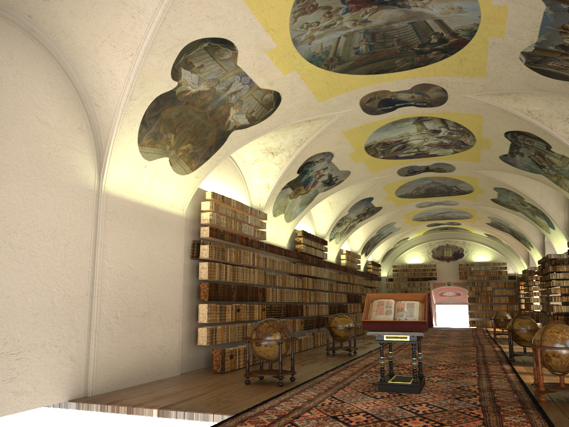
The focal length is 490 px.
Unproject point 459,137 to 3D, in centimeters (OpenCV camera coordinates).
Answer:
(599, -293, 1684)

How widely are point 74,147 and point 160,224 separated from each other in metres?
3.05

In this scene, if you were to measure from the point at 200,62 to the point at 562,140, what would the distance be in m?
10.1

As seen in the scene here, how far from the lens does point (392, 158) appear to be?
19390 millimetres

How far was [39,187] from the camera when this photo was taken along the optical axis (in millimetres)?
8741

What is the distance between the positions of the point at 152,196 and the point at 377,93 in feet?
21.9

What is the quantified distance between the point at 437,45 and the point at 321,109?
384 cm

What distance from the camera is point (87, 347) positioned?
9.60 m

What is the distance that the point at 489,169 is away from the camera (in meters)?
19.8

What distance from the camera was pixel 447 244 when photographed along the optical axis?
39276 mm

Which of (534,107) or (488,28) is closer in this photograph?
(488,28)

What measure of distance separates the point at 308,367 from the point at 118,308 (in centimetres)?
580

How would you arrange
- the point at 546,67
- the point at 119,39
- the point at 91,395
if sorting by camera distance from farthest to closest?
1. the point at 546,67
2. the point at 91,395
3. the point at 119,39

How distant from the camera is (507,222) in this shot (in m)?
28.7

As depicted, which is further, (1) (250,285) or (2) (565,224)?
(2) (565,224)

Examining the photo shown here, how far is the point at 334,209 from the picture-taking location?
2376cm

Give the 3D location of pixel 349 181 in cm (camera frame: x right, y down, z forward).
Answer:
(275, -176, 2076)

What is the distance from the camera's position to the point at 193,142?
12035 millimetres

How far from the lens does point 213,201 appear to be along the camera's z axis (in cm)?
1380

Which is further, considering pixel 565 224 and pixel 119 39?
pixel 565 224

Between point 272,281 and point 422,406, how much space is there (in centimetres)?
920

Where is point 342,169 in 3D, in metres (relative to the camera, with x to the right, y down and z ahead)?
(2.26, -2.08, 19.15)

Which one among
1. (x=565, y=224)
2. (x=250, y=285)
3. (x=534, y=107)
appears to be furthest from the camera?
(x=565, y=224)
